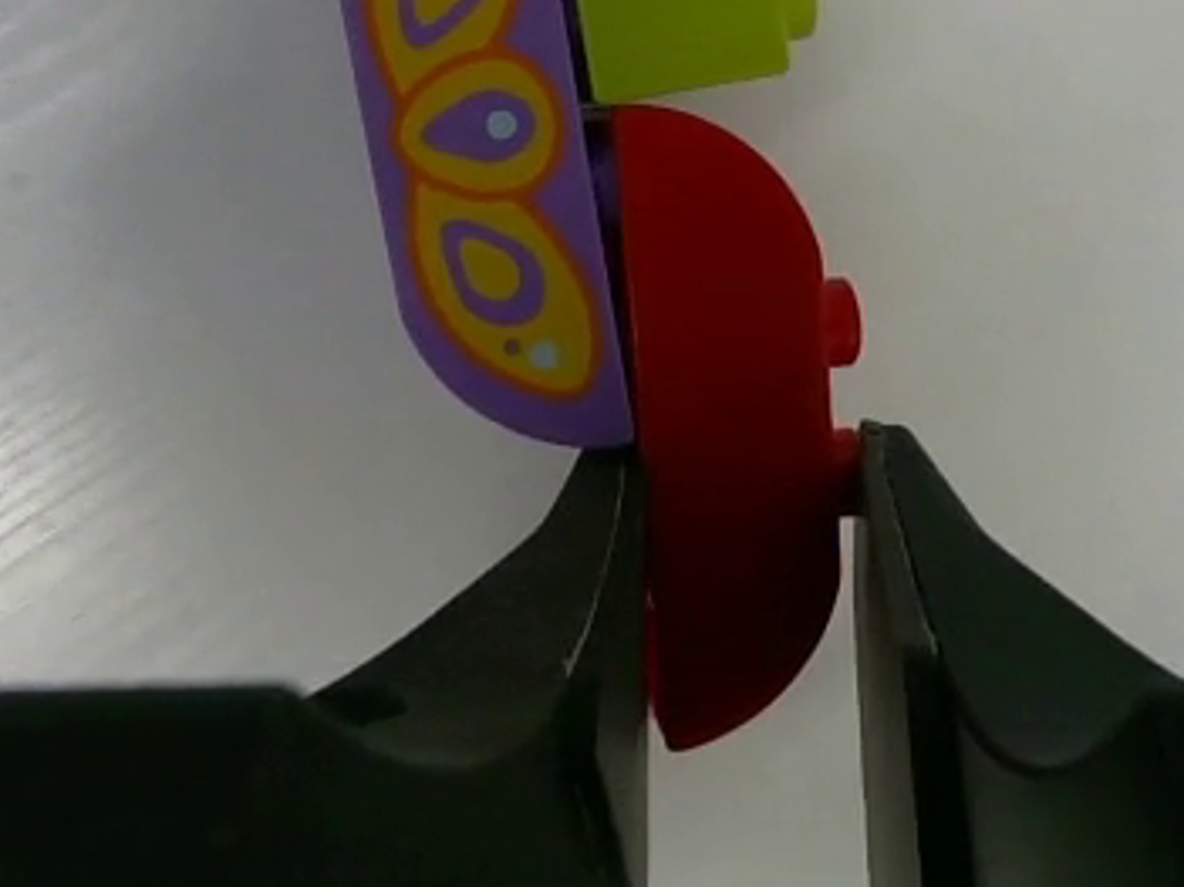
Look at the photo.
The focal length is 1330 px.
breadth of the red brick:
1.8 cm.
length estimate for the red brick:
5.7 cm.
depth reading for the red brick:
12.3 cm.
